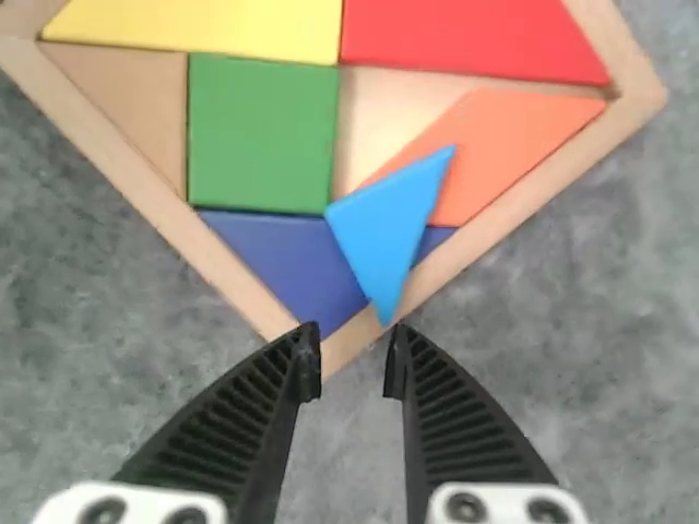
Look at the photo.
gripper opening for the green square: 4 cm
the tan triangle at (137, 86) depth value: 12 cm
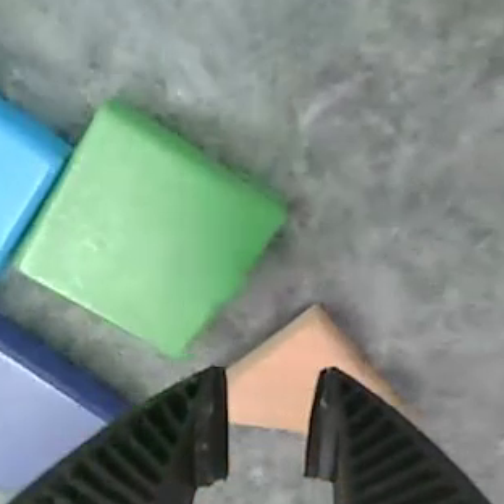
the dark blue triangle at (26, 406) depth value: 14 cm
